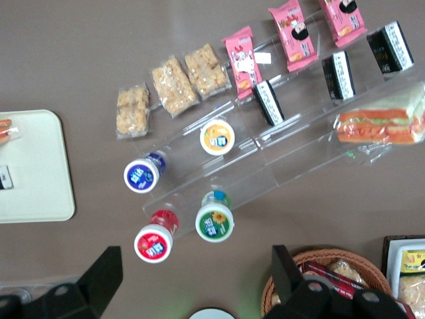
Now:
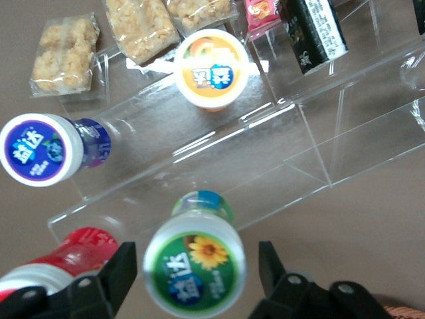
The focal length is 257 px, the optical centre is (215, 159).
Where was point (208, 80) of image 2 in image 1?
[216, 143]
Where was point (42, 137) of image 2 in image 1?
[143, 171]
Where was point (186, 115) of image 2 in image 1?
hidden
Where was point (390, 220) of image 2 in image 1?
[333, 199]
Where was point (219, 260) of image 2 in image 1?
[223, 220]
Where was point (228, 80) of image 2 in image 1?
[225, 142]
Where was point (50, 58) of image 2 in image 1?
[125, 115]
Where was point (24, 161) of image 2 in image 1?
[135, 182]
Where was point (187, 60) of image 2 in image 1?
[206, 135]
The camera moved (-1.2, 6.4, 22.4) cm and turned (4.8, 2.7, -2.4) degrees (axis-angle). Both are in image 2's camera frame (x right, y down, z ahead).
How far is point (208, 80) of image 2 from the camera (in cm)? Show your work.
In image 1: (216, 143)
Lens distortion: small
Corrected for the turn = (216, 143) rotated by (-4.8, -2.7, 2.4) degrees = (204, 164)
Disparity in y = 164 − 80 = 84 px
Pixels from centre = 164 − 159 = 5 px
Depth = (focal length × move down − pixels from centre × move ahead) / disparity = (257 × 6.4 − 5 × 22.4) / 84 = (1644.8 − 112) / 84 = 1532.8 / 84 = 18.2 cm
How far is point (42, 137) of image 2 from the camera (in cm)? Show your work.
In image 1: (143, 171)
Lens distortion: small
Corrected for the turn = (143, 171) rotated by (-4.8, -2.7, 2.4) degrees = (128, 190)
Disparity in x = 128 − 42 = 86 px
Pixels from centre = 128 − 215 = -87 px
Depth = (focal length × move right − pixels from centre × move ahead) / disparity = (257 × (-1.2) − (-87) × 22.4) / 86 = (-308.4 − (-1948.8)) / 86 = 1640.4 / 86 = 19.1 cm
